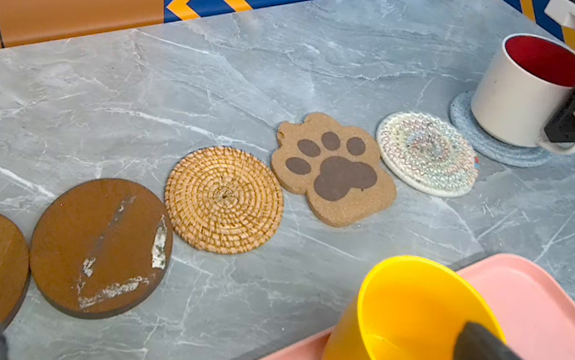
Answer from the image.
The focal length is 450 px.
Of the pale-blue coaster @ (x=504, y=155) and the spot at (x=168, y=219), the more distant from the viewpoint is the pale-blue coaster @ (x=504, y=155).
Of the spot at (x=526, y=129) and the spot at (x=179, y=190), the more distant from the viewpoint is the spot at (x=526, y=129).
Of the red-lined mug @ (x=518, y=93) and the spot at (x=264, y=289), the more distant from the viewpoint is the red-lined mug @ (x=518, y=93).
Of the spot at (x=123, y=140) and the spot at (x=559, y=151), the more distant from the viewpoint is the spot at (x=559, y=151).
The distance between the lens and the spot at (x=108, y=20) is 0.54 meters.
